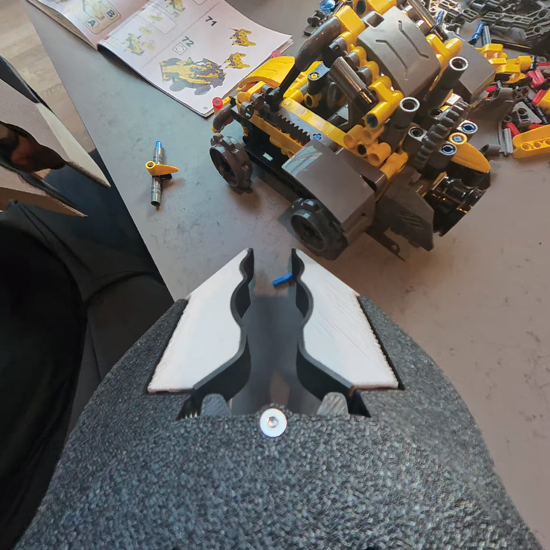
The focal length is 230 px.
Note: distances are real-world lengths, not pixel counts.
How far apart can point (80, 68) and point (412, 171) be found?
360mm

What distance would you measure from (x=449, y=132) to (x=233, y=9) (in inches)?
11.59

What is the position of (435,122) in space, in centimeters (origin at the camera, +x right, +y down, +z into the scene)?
(7.2, -6.9, 10.4)

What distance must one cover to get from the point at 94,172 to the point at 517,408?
0.32m

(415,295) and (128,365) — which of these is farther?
(415,295)

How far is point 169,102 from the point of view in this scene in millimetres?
225

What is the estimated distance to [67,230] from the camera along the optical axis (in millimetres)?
313

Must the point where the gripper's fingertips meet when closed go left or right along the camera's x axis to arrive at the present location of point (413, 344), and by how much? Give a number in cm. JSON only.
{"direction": "right", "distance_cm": 4.6}

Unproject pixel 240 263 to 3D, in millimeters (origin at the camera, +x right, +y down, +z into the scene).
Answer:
(-17, -6, 117)

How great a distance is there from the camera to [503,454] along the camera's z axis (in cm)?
12.0

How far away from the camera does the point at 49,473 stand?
8.17 inches

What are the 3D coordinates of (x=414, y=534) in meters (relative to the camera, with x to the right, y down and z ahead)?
(0.023, 0.042, 0.038)

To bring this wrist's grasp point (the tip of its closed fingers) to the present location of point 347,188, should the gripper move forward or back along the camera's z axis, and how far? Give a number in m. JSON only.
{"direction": "back", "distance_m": 0.042}

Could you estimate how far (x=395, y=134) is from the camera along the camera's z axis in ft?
0.35

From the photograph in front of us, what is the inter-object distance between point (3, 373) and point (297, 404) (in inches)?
9.20

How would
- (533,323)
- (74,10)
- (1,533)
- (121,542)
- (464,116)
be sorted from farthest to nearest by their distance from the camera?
(74,10)
(1,533)
(533,323)
(464,116)
(121,542)

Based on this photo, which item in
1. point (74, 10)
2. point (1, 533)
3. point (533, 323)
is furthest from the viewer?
point (74, 10)

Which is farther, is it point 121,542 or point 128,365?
point 128,365

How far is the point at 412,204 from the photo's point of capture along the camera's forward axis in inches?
4.76

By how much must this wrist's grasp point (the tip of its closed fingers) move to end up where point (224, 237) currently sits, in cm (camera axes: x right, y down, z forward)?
(-3.8, -1.5, 2.2)

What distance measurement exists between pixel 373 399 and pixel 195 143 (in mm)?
231

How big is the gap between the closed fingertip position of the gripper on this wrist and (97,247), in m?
0.28

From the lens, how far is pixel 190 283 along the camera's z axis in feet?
0.55

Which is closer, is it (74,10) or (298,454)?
(298,454)

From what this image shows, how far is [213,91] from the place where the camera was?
22.1cm

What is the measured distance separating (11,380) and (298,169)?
27.4 cm

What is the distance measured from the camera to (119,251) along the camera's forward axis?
314 mm
